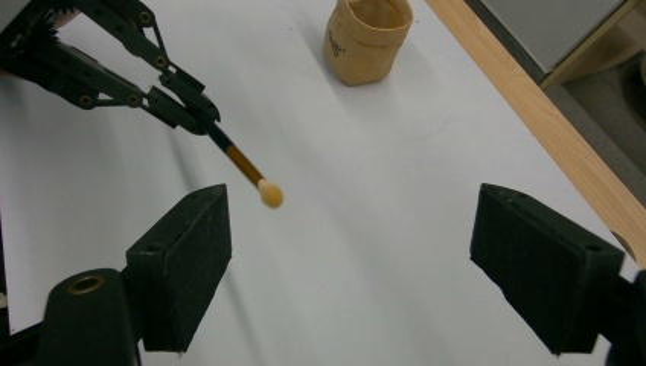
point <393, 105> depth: 36.0 centimeters
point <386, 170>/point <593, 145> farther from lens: Point <593, 145>
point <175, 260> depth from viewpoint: 6.6 centimeters
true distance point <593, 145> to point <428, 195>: 135.6 centimeters
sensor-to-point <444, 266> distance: 28.6 centimeters
